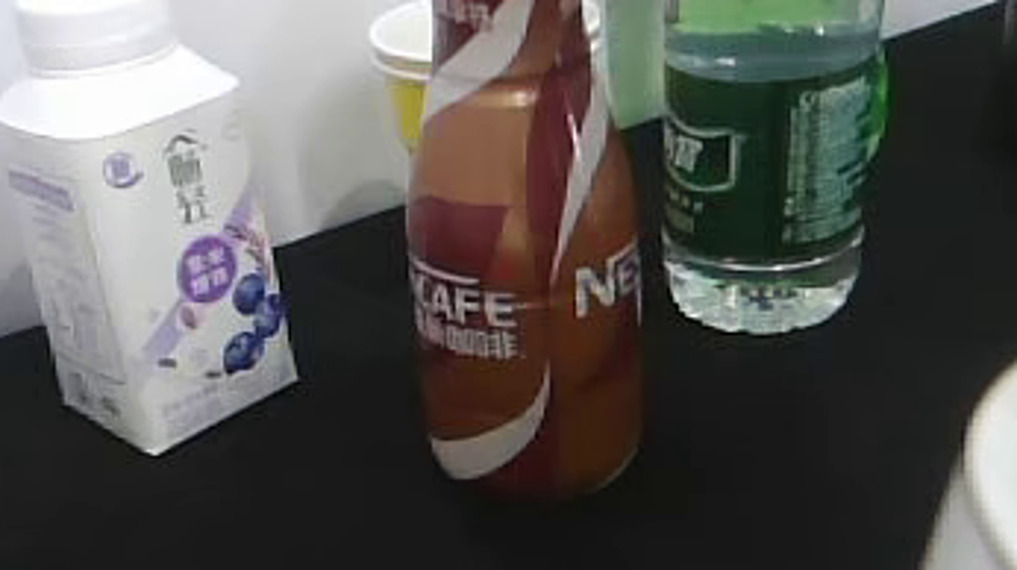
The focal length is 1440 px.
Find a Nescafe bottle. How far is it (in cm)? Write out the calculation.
Position in the image: (521, 207)
Endpoints: (418, 152), (624, 152)
Size in the image = 624 - 418 = 206 px
True size: about 4.8 cm
Distance = focal length * true size / size in the image = 1440 * 4.8 / 206 = 33.6 cm
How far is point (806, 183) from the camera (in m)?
0.403
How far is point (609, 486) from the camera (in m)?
0.366
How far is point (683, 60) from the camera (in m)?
0.401
